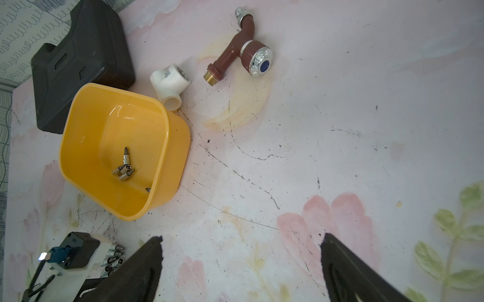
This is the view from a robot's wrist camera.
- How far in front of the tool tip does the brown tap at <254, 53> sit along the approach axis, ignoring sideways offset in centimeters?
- Estimated 17.9 cm.
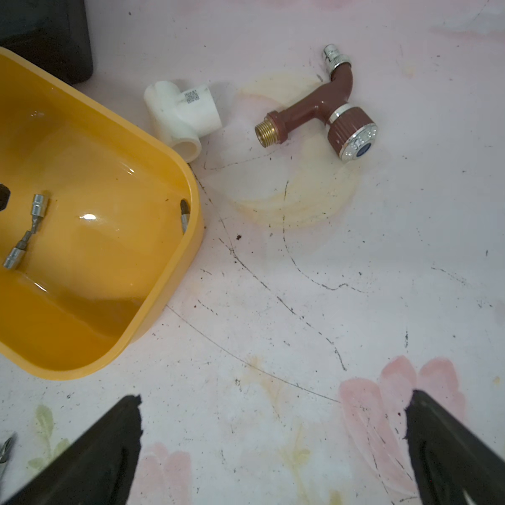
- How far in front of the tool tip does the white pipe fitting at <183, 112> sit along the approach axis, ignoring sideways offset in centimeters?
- Estimated 20.0 cm.
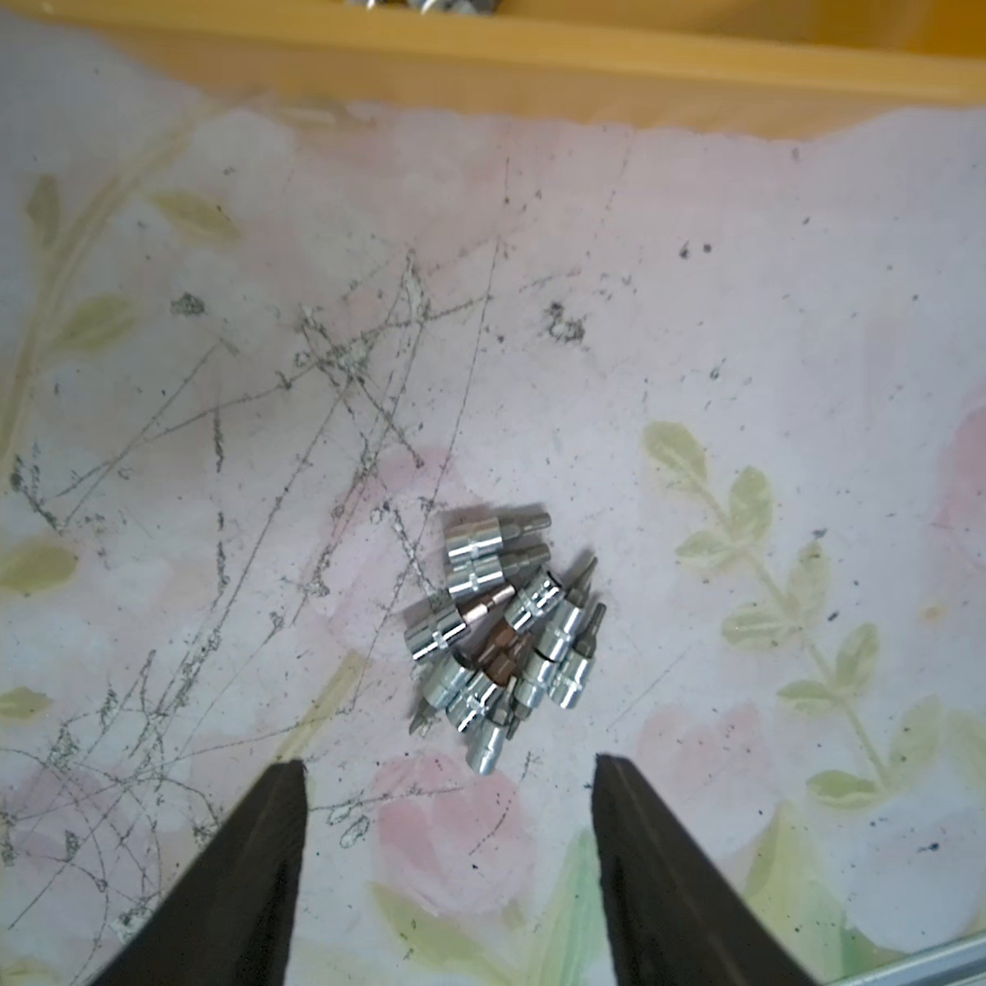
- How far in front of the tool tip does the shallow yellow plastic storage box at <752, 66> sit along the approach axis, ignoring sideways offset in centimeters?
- Estimated 4.6 cm.
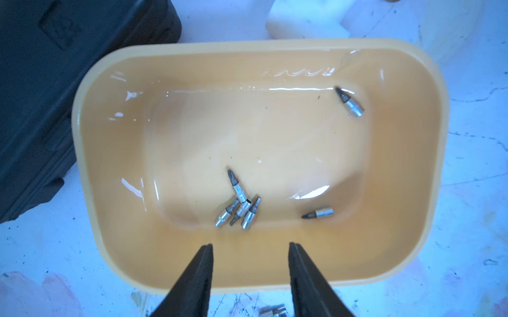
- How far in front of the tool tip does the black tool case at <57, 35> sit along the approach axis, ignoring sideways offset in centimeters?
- Estimated 6.1 cm.
